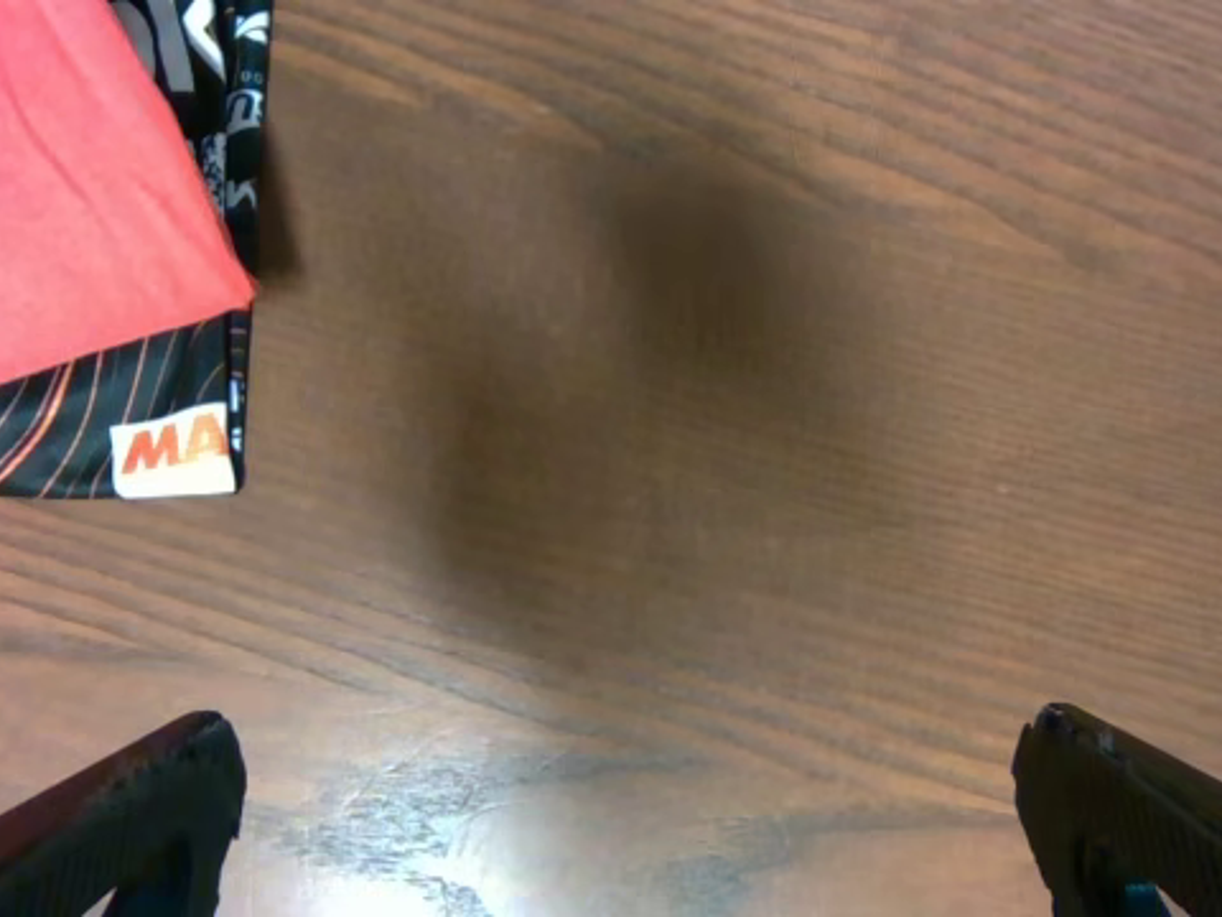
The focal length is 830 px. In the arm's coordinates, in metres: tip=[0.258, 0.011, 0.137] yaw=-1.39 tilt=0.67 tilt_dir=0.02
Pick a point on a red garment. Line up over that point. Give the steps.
Red garment: at (24, 245)
Going straight down, the gripper lands at: (564, 677)
Gap right in the image ≈ -0.128 m
Gap up in the image ≈ 0.098 m
Image right, in the arm's axes = (cos(yaw), sin(yaw)) = (cos(-1.39), sin(-1.39)) = (0.180, -0.984)
Image up, in the arm's axes = (-sin(yaw), cos(yaw)) = (0.984, 0.180)
Move = gap right * image right + gap up * image up = -0.128 * (0.180, -0.984) + 0.098 * (0.984, 0.180) = (0.073, 0.144) m
Goal = tip + move = (0.258, 0.011) + (0.073, 0.144) = (0.331, 0.155) m
Length of the move = sqrt(0.073^2 + 0.144^2) = 0.161 m
Lined up already (within 0.02 m)? 0.161 >= 0.02, so no
